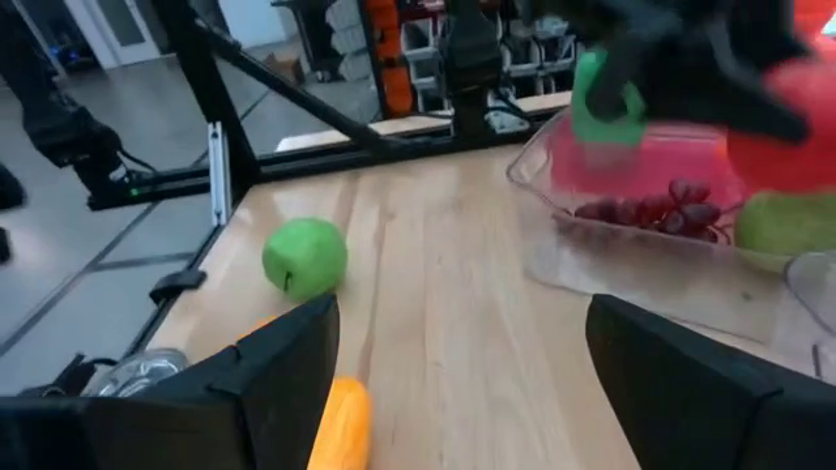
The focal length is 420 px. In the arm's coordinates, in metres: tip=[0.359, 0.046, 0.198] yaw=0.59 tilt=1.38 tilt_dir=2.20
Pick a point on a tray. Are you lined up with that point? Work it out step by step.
Tray: pixel (627, 248)
Going straight down, the gripper lands: below the picture
Error right in the picture ≈ 0.154 m
Error up in the picture ≈ 0.250 m
Picture right, in the arm's axes = (cos(yaw), sin(yaw)) = (cos(0.59), sin(0.59)) = (0.831, 0.556)
Picture up, in the arm's axes = (-sin(yaw), cos(yaw)) = (-0.556, 0.831)
Move = error right × picture right + error up × picture up = 0.154 × (0.831, 0.556) + 0.250 × (-0.556, 0.831) = (-0.011, 0.293) m
Target = tip + move = (0.359, 0.046) + (-0.011, 0.293) = (0.348, 0.339) m
Length of the move = √((-0.011)² + 0.293²) = 0.293 m
Lined up (within 0.02 m)? 0.293 ≥ 0.02, so no
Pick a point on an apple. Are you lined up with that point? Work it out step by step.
Apple: pixel (773, 157)
Going straight down, the gripper lands: below the picture
Error right in the picture ≈ 0.185 m
Error up in the picture ≈ 0.143 m
Picture right, in the arm's axes = (cos(yaw), sin(yaw)) = (cos(0.59), sin(0.59)) = (0.831, 0.556)
Picture up, in the arm's axes = (-sin(yaw), cos(yaw)) = (-0.556, 0.831)
Move = error right × picture right + error up × picture up = 0.185 × (0.831, 0.556) + 0.143 × (-0.556, 0.831) = (0.074, 0.222) m
Target = tip + move = (0.359, 0.046) + (0.074, 0.222) = (0.433, 0.268) m
Length of the move = √(0.074² + 0.222²) = 0.234 m
Lined up (within 0.02 m)? 0.234 ≥ 0.02, so no
